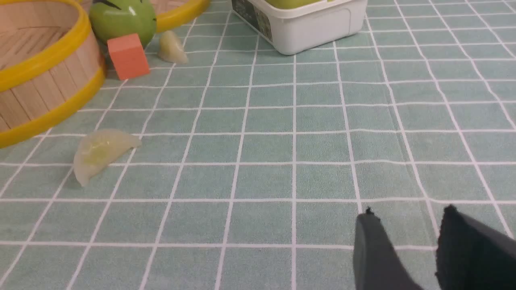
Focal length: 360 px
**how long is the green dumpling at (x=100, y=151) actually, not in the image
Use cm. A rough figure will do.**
5cm

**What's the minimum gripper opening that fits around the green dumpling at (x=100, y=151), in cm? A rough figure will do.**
3cm

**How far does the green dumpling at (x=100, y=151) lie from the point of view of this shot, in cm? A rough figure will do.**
31cm

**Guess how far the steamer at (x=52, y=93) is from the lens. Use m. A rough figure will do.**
0.35m

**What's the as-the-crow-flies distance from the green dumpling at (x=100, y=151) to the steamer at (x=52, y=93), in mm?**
99mm

